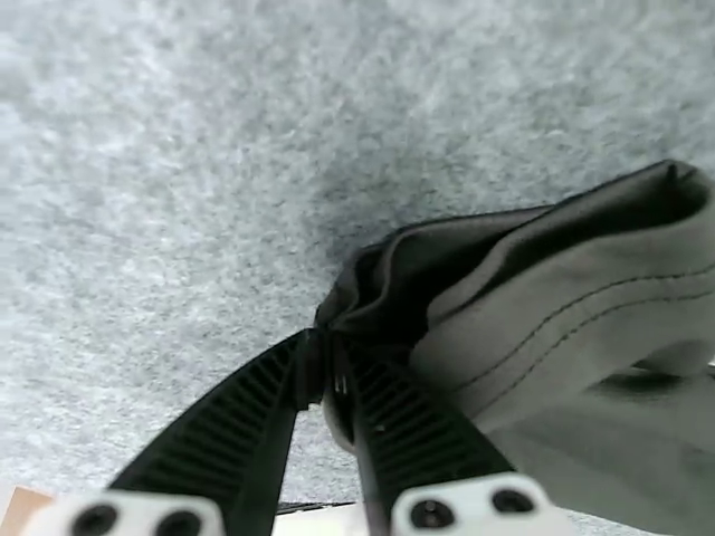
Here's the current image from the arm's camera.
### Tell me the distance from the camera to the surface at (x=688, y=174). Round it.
approx. 10 centimetres

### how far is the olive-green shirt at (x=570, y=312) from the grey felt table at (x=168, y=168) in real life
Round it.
approx. 9 centimetres

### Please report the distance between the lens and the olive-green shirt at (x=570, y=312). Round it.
approx. 12 centimetres

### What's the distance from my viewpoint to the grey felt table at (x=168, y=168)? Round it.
approx. 10 centimetres

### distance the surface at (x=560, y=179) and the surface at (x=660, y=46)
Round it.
approx. 3 centimetres

